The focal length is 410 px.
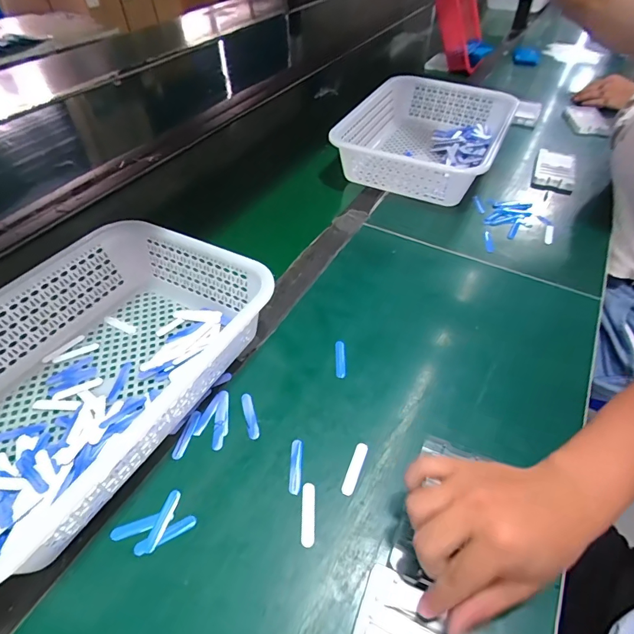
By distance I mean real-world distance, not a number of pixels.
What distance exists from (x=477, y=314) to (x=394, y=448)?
232 millimetres

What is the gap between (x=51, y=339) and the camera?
482mm

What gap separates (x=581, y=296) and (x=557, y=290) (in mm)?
30

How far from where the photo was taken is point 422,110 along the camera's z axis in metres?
0.906

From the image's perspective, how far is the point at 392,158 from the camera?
642 millimetres

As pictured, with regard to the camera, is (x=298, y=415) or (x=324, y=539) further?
(x=298, y=415)

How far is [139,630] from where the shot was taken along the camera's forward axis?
11.82 inches

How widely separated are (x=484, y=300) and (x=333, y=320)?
213 millimetres

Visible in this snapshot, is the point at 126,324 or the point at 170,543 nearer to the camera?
the point at 170,543

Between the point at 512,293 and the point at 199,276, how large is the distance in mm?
419

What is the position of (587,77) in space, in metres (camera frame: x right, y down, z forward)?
(0.881, -0.779, 1.320)

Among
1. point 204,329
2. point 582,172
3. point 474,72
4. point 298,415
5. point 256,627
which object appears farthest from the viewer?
point 474,72

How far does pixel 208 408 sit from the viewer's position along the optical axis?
16.54 inches

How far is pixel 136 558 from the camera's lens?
331 mm

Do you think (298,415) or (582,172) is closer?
(298,415)

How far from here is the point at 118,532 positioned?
13.56 inches

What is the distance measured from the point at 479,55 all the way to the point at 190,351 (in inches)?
51.44

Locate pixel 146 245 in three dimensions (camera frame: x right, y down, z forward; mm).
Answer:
(-223, -93, 530)

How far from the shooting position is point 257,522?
35.0 cm

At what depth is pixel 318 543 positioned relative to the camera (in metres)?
0.338

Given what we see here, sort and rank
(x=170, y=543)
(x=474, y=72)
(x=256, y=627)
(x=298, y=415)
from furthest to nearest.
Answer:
1. (x=474, y=72)
2. (x=298, y=415)
3. (x=170, y=543)
4. (x=256, y=627)

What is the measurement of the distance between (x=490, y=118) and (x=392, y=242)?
455 mm

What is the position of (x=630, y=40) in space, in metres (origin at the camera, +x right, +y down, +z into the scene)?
(0.524, -0.462, 0.677)
